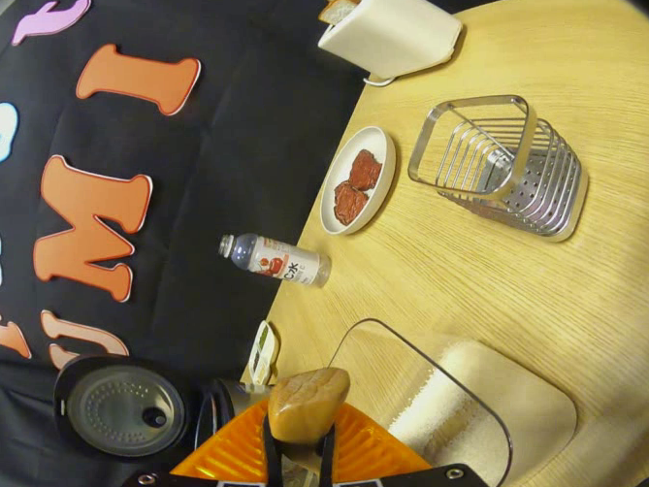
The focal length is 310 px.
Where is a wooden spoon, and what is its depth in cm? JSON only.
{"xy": [308, 404], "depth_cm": 9.2}
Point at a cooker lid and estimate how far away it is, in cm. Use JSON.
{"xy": [124, 408], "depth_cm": 36.8}
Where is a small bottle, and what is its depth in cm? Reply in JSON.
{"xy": [273, 258], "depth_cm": 46.9}
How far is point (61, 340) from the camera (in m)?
0.727
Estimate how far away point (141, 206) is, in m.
0.626
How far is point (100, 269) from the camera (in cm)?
66.3
